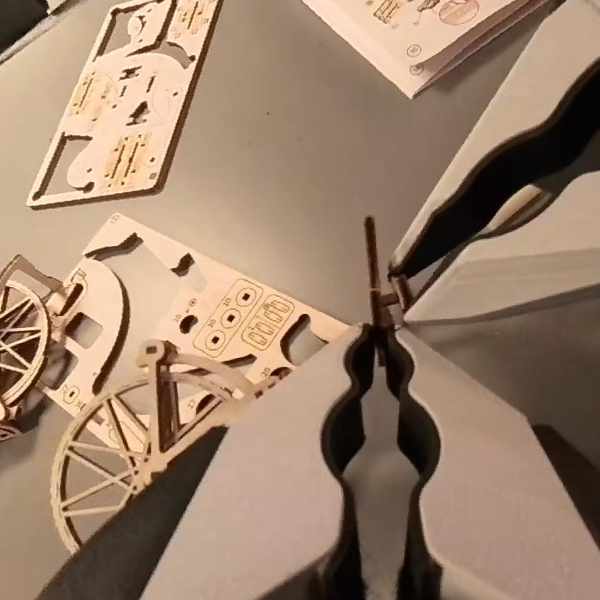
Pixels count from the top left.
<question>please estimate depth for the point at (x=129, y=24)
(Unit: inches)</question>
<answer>The camera is 15.2 inches from the point at (x=129, y=24).</answer>
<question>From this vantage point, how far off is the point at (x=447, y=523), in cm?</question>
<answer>Roughly 6.9 centimetres.</answer>
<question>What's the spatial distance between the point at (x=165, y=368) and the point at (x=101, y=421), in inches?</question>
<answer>Looks like 3.1 inches.</answer>
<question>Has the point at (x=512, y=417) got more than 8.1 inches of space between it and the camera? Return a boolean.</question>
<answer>False</answer>
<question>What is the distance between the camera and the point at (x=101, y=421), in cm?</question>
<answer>Close to 22.7 centimetres.</answer>
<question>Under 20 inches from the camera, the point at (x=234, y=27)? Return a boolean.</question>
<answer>True</answer>
